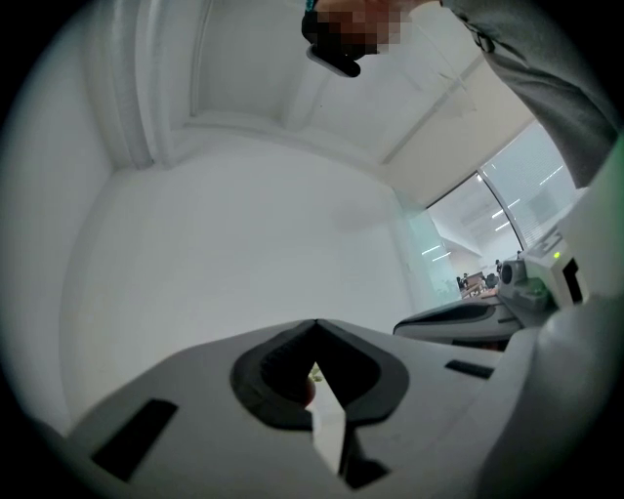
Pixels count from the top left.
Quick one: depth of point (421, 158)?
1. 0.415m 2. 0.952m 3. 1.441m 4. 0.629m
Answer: 3. 1.441m
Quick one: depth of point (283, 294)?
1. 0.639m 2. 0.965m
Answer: 1. 0.639m
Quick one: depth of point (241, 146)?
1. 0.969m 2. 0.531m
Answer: 1. 0.969m
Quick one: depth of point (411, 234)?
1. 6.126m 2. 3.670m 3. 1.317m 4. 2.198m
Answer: 3. 1.317m
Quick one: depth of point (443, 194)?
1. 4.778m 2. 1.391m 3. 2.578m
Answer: 2. 1.391m
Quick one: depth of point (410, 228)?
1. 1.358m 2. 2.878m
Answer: 1. 1.358m
